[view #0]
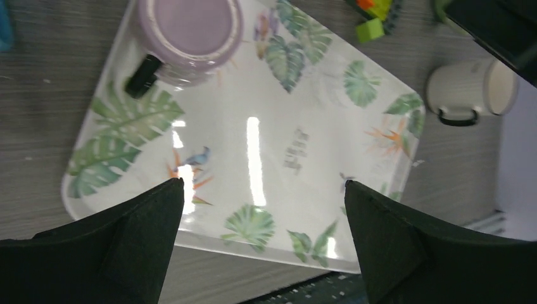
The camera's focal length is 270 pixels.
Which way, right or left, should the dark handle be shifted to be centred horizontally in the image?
right
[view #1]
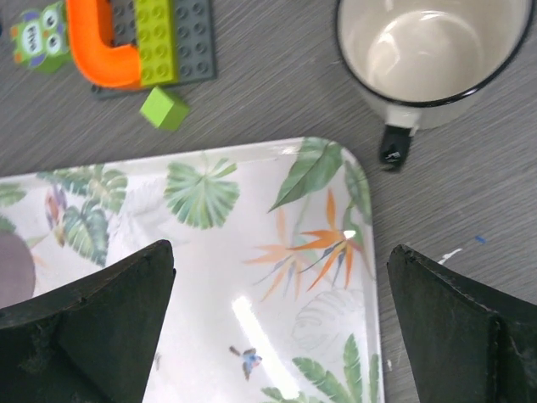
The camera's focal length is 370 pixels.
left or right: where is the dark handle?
right
